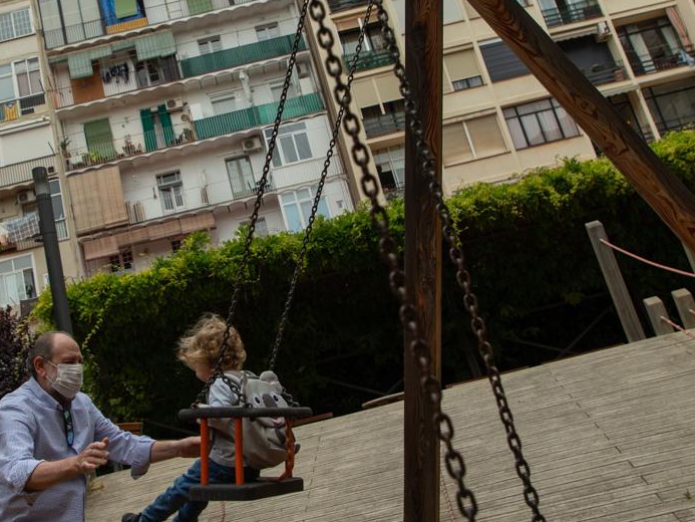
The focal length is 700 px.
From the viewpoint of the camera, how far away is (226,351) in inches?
163

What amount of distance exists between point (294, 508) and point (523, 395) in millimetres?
3716

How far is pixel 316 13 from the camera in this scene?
2451mm

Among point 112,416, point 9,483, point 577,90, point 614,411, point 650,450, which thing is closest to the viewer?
point 9,483

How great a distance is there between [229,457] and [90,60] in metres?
31.4

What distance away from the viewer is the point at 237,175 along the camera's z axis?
30870 millimetres

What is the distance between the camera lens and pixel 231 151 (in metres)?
31.2

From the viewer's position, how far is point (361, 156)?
217cm

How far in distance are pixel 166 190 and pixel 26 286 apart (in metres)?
7.36

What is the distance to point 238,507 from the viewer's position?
25.2 ft

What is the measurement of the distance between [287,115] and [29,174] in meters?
11.5

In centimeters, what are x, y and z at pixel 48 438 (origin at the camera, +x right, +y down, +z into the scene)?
(-141, 83, 311)

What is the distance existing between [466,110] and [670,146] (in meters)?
12.5

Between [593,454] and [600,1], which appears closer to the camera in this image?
[593,454]

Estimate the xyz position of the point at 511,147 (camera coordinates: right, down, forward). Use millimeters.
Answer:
(6469, -4567, 29462)

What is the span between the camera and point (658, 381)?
8.49 meters

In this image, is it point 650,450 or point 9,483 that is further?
point 650,450

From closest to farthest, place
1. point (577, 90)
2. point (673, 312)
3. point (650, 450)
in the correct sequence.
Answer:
1. point (577, 90)
2. point (650, 450)
3. point (673, 312)

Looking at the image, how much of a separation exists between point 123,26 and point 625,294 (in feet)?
90.3

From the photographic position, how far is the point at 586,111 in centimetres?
338

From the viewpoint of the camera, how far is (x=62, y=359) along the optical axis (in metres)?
3.27

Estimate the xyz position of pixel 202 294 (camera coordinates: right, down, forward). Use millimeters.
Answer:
(-3314, 759, 15494)

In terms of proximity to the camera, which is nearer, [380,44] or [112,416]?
[112,416]
